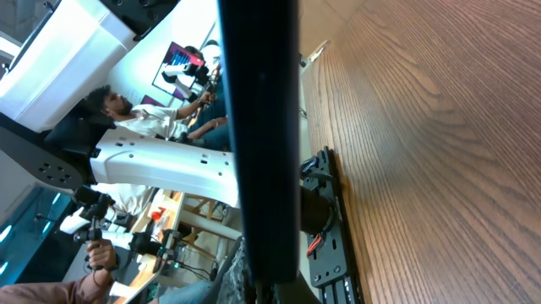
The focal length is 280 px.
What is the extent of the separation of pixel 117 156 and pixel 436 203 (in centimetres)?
37.9

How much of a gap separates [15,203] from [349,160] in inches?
173.99

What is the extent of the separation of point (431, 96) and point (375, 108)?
102 mm

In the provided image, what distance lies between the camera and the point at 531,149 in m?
0.265

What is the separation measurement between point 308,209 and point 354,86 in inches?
12.13

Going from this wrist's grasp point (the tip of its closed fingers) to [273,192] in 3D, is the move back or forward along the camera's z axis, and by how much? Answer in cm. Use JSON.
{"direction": "back", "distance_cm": 4.1}

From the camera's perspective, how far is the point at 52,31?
0.701 feet

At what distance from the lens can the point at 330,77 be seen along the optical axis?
0.687 m

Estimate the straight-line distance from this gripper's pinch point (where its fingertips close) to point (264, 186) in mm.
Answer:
50

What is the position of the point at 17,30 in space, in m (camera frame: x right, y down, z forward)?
(-2.716, -1.304, 2.950)

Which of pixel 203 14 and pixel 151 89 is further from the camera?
pixel 203 14

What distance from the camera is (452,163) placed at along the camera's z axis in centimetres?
32.3

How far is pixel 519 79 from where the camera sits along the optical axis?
306 millimetres

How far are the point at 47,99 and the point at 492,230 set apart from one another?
0.440 meters

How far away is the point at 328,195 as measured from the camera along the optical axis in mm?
440

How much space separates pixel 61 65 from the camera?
231mm

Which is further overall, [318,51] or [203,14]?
[203,14]

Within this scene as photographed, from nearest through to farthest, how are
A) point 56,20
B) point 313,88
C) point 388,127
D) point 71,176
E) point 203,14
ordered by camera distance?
1. point 56,20
2. point 71,176
3. point 388,127
4. point 313,88
5. point 203,14

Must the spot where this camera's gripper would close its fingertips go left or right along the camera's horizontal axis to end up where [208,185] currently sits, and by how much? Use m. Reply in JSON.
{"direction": "left", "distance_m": 0.076}

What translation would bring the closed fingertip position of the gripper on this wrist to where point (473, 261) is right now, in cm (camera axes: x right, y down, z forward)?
(19.9, 7.2, 16.7)

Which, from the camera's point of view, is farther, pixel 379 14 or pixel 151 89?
pixel 151 89

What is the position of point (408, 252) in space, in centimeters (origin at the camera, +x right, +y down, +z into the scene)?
(16.5, 11.8, 31.8)

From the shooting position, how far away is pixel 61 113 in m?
0.272

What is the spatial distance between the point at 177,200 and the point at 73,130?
135.4cm

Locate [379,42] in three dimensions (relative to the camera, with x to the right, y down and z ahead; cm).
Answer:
(23.7, -22.9, 57.6)

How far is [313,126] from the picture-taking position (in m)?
0.641

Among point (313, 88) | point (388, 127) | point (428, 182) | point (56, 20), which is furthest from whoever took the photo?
point (313, 88)
